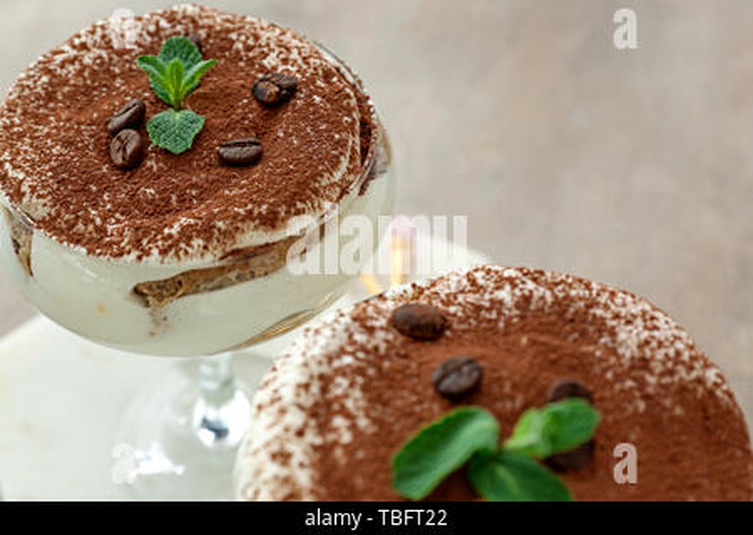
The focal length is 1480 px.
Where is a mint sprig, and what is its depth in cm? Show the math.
Pixel: (492, 455)
Edge pixels: (392, 468), (593, 433)
Apparent size = sqrt((593 - 392)^2 + (468 - 433)^2) = 204 px
True size: about 3.8 cm
Distance from the camera = focal length * true size / apparent size = 1480 * 3.8 / 204 = 27.6 cm
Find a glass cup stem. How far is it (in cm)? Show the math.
Pixel: (220, 405)
Edge pixels: (216, 356), (223, 447)
Apparent size = sqrt((223 - 216)^2 + (447 - 356)^2) = 91 px
True size: about 2.9 cm
Distance from the camera = focal length * true size / apparent size = 1480 * 2.9 / 91 = 47.2 cm
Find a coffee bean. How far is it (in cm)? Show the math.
Pixel: (457, 377)
Edge pixels: (434, 387), (482, 368)
Apparent size = sqrt((482 - 434)^2 + (387 - 368)^2) = 52 px
True size: about 1.0 cm
Distance from the camera = focal length * true size / apparent size = 1480 * 1.0 / 52 = 28.5 cm
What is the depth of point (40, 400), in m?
0.464
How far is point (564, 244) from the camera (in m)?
0.585
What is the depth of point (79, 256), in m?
0.336
